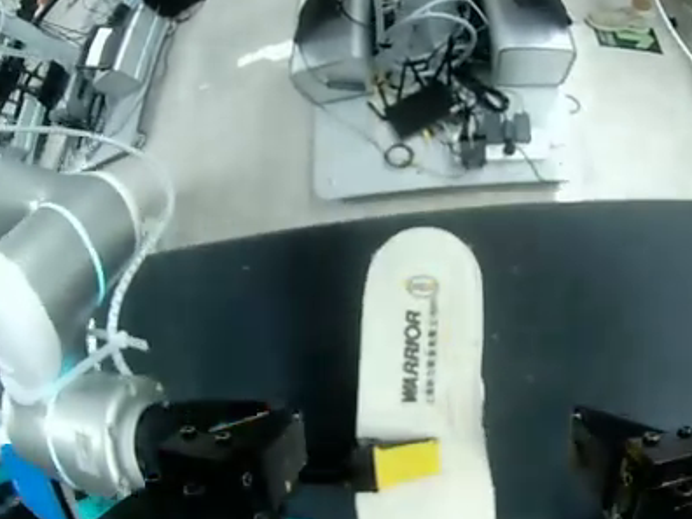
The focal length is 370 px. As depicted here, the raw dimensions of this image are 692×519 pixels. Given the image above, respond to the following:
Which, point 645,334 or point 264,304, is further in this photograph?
point 264,304

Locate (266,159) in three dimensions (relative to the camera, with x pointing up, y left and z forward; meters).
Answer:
(0.355, 0.298, 1.286)

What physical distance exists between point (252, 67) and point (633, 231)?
4.904 ft

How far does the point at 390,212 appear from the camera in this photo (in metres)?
1.123

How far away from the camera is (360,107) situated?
1.096m

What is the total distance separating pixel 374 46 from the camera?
0.923 m

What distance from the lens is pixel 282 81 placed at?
4.295 ft

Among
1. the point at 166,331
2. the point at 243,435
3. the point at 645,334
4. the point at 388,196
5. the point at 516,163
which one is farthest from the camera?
the point at 388,196

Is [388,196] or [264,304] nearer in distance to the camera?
[264,304]

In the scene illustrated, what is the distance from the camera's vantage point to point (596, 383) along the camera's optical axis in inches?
12.07

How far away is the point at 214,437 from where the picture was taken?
8.1 centimetres

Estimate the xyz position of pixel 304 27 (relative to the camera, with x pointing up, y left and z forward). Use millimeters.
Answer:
(621, 147, 856)

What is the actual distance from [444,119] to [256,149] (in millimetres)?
689

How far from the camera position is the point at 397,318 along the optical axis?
199mm

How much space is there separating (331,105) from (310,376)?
95.8 centimetres

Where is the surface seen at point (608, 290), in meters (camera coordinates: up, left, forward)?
(-0.030, -0.268, 0.310)

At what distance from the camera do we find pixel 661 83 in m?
0.856

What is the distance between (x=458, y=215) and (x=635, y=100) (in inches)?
44.04

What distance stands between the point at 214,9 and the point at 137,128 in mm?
704

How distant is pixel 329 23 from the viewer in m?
0.906

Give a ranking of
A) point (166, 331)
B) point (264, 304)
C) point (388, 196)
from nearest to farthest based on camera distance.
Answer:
1. point (264, 304)
2. point (166, 331)
3. point (388, 196)

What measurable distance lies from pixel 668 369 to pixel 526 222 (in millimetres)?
239

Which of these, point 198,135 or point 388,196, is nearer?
point 388,196
